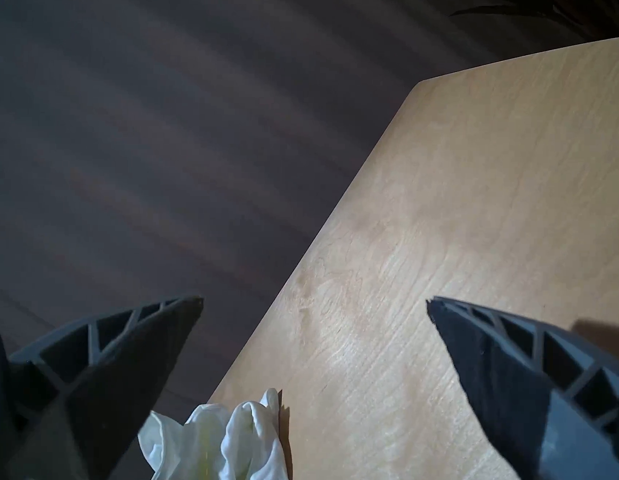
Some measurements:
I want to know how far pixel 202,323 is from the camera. 1.130 meters
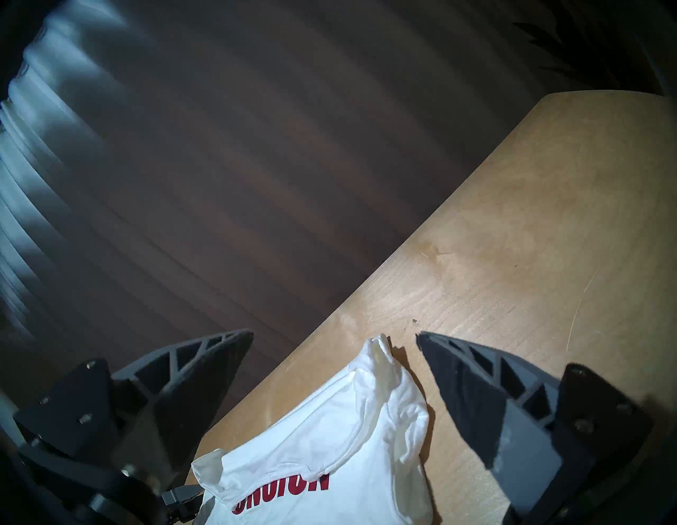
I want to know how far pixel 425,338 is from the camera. 0.103 meters
